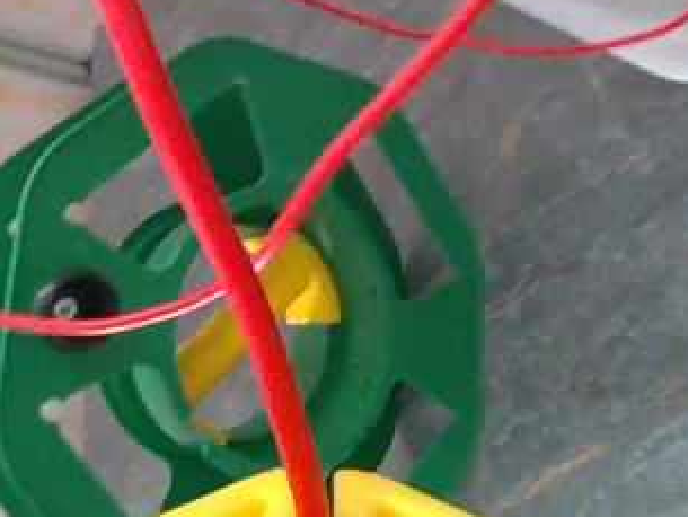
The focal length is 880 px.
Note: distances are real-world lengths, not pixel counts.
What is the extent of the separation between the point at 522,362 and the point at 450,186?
4.52 inches

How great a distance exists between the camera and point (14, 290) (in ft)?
1.06

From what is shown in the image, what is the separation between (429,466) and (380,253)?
11.2 cm

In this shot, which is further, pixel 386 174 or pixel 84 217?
pixel 84 217

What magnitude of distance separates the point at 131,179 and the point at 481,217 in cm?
44.9

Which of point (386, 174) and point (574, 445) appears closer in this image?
point (574, 445)

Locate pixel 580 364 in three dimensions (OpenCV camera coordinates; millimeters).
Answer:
(116, 51, 440)

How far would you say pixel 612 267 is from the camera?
0.43 meters

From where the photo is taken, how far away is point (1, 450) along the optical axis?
32.1 cm

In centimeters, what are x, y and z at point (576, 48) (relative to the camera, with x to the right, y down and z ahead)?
(11.8, -10.6, 44.0)

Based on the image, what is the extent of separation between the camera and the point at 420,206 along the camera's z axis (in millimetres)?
469

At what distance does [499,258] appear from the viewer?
48.6 centimetres

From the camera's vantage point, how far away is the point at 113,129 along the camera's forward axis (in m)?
0.36

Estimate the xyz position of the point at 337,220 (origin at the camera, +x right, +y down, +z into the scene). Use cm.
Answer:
(-0.4, -2.0, 45.0)

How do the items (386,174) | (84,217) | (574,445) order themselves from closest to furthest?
(574,445), (386,174), (84,217)

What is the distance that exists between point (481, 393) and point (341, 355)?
7.9cm

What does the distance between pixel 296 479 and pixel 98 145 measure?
0.965 feet

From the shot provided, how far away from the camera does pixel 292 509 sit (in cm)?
8.4

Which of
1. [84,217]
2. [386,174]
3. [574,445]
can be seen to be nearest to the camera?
[574,445]

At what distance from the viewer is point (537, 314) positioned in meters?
0.46

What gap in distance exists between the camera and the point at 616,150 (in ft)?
1.43

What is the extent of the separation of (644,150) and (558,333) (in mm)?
100
